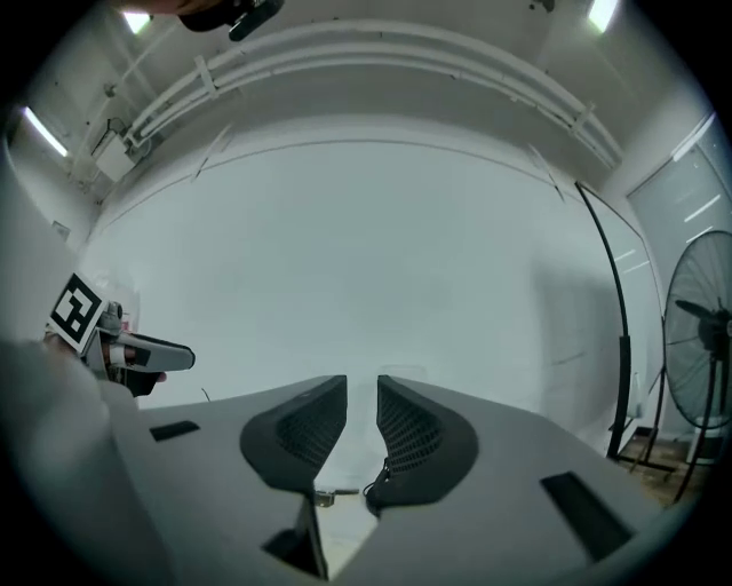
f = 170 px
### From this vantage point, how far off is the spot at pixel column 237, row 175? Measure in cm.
About 72.5 cm.

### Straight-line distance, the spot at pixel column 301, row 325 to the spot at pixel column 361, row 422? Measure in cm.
About 34.1 cm.

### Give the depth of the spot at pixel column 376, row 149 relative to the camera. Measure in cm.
About 75.6 cm.

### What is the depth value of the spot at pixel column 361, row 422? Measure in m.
About 0.425 m.

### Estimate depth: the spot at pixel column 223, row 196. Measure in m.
About 0.682 m.

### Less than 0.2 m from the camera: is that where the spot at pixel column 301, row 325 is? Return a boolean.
False

